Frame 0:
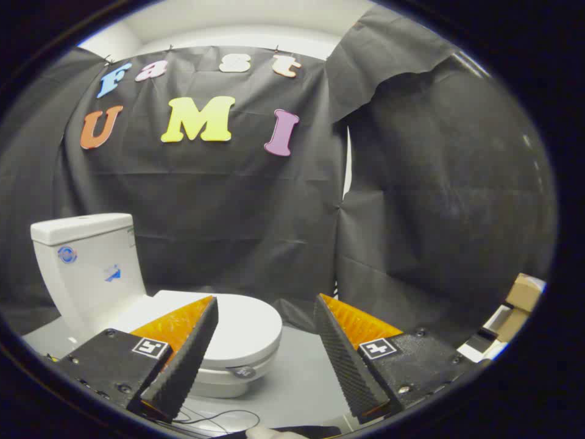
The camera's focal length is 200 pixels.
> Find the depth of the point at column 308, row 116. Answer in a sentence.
The distance between the camera and the point at column 308, row 116 comes out to 106 centimetres.
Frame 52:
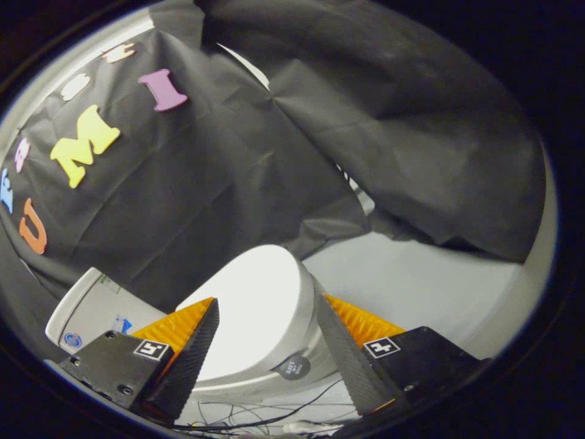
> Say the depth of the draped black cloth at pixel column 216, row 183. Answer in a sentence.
By my estimate, the draped black cloth at pixel column 216, row 183 is 96 centimetres from the camera.
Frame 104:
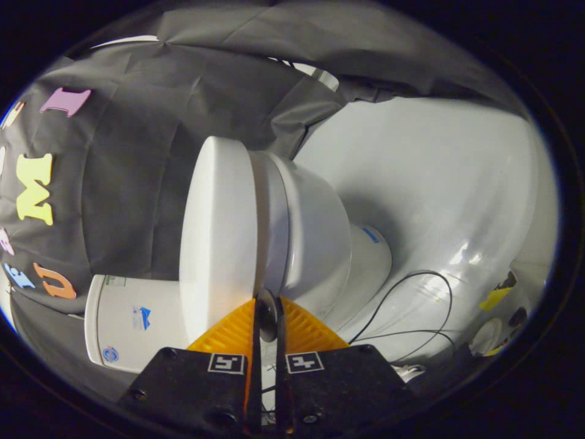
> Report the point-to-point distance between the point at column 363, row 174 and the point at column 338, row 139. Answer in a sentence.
The vector from the point at column 363, row 174 to the point at column 338, row 139 has a length of 28 centimetres.
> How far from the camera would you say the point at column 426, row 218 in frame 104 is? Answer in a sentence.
The range from the camera to the point at column 426, row 218 in frame 104 is 40 centimetres.
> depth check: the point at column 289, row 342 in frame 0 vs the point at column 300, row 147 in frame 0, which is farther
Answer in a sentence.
Between the point at column 289, row 342 in frame 0 and the point at column 300, row 147 in frame 0, the greater distance from the camera belongs to the point at column 300, row 147 in frame 0.
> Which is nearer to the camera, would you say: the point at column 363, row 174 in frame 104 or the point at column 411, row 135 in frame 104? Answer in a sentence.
From the camera's viewpoint, the closer of the point at column 363, row 174 in frame 104 and the point at column 411, row 135 in frame 104 is the point at column 411, row 135 in frame 104.
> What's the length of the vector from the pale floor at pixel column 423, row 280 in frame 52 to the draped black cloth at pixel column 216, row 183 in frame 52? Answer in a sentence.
Taking depth into account, the pale floor at pixel column 423, row 280 in frame 52 and the draped black cloth at pixel column 216, row 183 in frame 52 are 107 centimetres apart.
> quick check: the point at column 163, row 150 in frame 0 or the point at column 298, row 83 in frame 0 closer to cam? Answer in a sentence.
Of the point at column 298, row 83 in frame 0 and the point at column 163, row 150 in frame 0, the one nearer the lens is the point at column 163, row 150 in frame 0.
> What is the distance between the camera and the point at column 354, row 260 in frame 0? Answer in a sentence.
Seen from the camera, the point at column 354, row 260 in frame 0 lies at a depth of 97 centimetres.
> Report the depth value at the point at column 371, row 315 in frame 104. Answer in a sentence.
The point at column 371, row 315 in frame 104 lies at roughly 42 centimetres from the camera.
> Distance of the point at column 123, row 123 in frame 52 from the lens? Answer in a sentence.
The point at column 123, row 123 in frame 52 has a depth from the camera of 55 centimetres.
